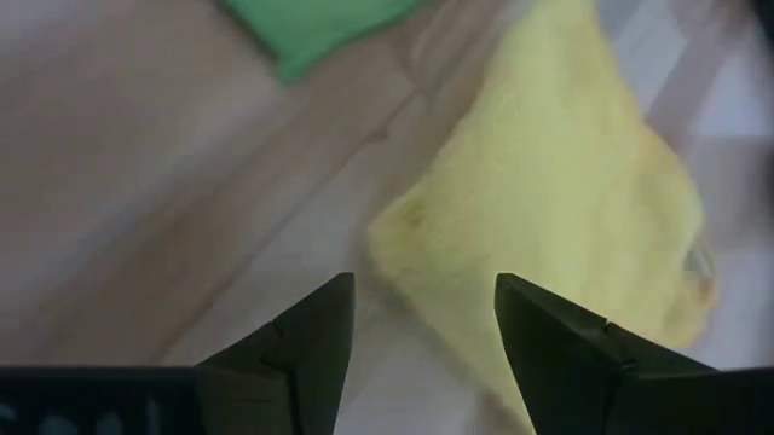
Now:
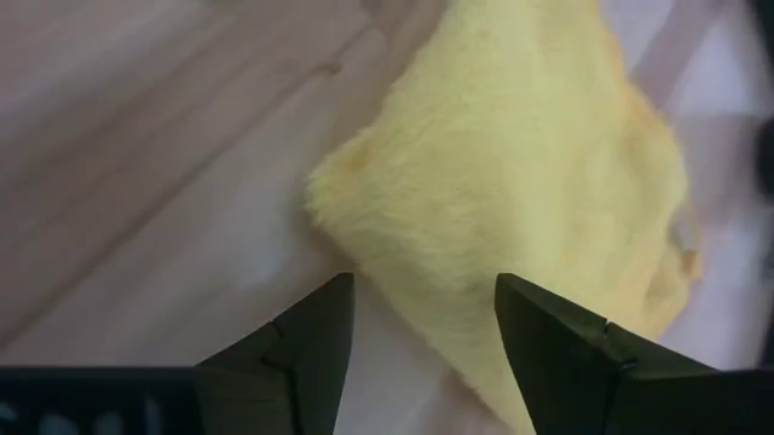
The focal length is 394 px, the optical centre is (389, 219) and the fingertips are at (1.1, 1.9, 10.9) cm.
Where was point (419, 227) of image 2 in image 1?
[459, 267]
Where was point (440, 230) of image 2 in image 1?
[477, 270]
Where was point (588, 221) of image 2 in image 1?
[608, 256]
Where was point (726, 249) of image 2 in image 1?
[747, 275]
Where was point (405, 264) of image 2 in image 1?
[446, 295]
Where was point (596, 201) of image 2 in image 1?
[615, 236]
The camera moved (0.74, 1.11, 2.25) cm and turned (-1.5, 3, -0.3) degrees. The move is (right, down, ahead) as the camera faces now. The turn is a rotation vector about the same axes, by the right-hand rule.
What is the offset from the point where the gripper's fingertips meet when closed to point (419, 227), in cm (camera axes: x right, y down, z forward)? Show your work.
Same point in image 1: (459, 267)
Lens distortion: small
With the camera's turn undone = (459, 267) rotated by (1.5, -3, 0.3) degrees = (438, 257)
Disparity in y = 257 - 227 = 30 px
Pixels from centre = 257 - 219 = 38 px
Depth = (focal length * move down - pixels from centre * move ahead) / disparity = (394 * 1.11 - 38 * 2.25) / 30 = (437.34 - 85.5) / 30 = 351.84 / 30 = 11.7 cm
Right of the camera = (x - centre x) * depth / focal length = (419 - 389) * 11.7 / 394 = 0.9 cm
Down from the camera = (y - centre y) * depth / focal length = (227 - 219) * 11.7 / 394 = 0.2 cm
Offset = (right, down, depth) - fingertips = (0.9, 0.2, 11.7) - (1.1, 1.9, 10.9) = (-0.2, -1.7, 0.8) cm
Is that point where the fingertips would close? maybe
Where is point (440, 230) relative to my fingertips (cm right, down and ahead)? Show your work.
Same point in image 1: (477, 270)
Lens distortion: small
With the camera's turn undone = (477, 270) rotated by (1.5, -3, 0.3) degrees = (455, 259)
Disparity in y = 259 - 230 = 29 px
Pixels from centre = 259 - 219 = 40 px
Depth = (focal length * move down - pixels from centre * move ahead) / disparity = (394 * 1.11 - 40 * 2.25) / 29 = (437.34 - 90) / 29 = 347.34 / 29 = 12.0 cm
Right of the camera = (x - centre x) * depth / focal length = (440 - 389) * 12.0 / 394 = 1.6 cm
Down from the camera = (y - centre y) * depth / focal length = (230 - 219) * 12.0 / 394 = 0.3 cm
Offset = (right, down, depth) - fingertips = (1.6, 0.3, 12.0) - (1.1, 1.9, 10.9) = (0.5, -1.6, 1.1) cm
Is that point where the fingertips would close? no
